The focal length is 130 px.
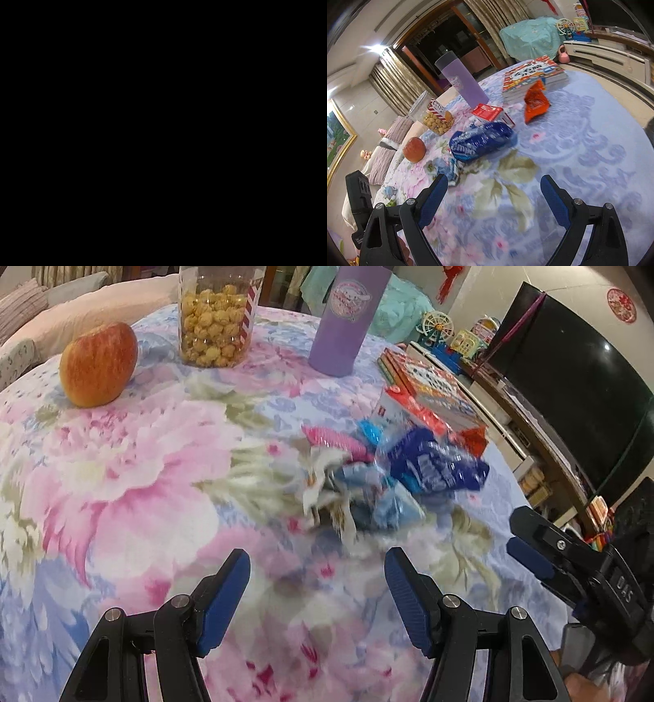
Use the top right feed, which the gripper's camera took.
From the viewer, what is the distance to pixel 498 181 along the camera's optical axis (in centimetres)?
16.4

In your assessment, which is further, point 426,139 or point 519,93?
point 426,139

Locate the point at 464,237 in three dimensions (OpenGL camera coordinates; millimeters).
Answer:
(-40, -133, -133)

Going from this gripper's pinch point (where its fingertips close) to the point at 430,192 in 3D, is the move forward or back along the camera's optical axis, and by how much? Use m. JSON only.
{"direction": "back", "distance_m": 0.047}

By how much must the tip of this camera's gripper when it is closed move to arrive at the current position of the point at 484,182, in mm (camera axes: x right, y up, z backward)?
(-14, -25, -46)

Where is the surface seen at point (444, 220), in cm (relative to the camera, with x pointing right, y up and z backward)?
(-8.3, -13.5, -16.9)

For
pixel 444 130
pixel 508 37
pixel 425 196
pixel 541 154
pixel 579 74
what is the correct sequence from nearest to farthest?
pixel 425 196 < pixel 541 154 < pixel 579 74 < pixel 444 130 < pixel 508 37

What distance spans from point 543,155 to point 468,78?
0.281 meters

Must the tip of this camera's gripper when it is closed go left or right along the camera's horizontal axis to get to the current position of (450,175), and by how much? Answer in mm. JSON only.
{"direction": "left", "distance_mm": 71}

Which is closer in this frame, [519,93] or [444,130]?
[519,93]

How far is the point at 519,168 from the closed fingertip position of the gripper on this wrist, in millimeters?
45

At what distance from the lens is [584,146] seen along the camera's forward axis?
0.398 feet

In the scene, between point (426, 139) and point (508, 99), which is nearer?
point (508, 99)

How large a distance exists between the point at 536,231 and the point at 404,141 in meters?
2.063

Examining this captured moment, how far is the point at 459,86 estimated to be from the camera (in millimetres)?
317

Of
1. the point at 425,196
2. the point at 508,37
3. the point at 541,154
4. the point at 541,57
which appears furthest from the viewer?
the point at 508,37

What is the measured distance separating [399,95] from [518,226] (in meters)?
3.079

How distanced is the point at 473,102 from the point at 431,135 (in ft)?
0.795

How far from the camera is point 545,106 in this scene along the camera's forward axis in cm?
19.6

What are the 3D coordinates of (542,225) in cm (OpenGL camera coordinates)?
(5.0, -8.6, -10.0)

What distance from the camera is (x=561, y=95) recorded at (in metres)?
0.208

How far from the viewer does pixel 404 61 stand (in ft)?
5.791

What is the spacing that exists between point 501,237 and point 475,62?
12.367ft

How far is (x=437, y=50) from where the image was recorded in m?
2.492

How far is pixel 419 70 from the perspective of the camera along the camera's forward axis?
6.848 ft

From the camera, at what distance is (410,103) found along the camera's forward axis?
2.268 meters

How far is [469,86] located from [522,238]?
35.0cm
